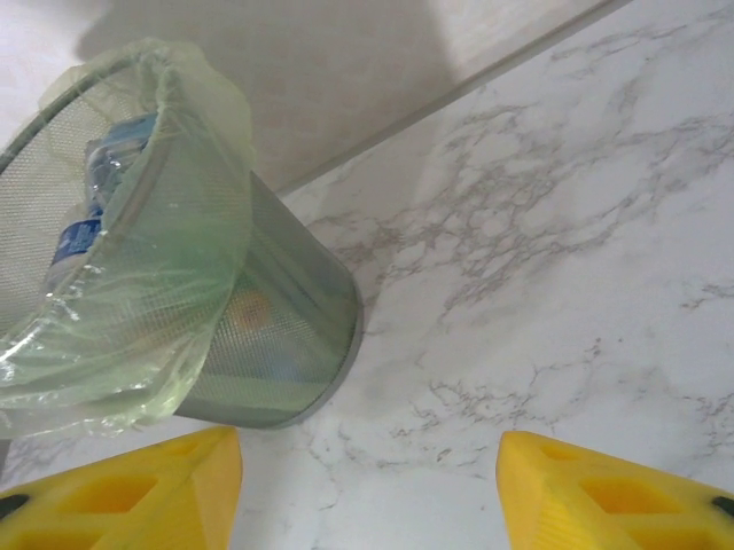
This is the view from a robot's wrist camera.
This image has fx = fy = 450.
Of pixel [338, 252] and pixel [294, 163], the one sitting further away is pixel [294, 163].
A straight line from pixel [577, 34] to pixel [426, 154] would be twenty-one centimetres long.
Pixel [577, 34] has a depth from the camera of fifty-one centimetres.
The z-distance from the camera to pixel [426, 154] is fifty-four centimetres.
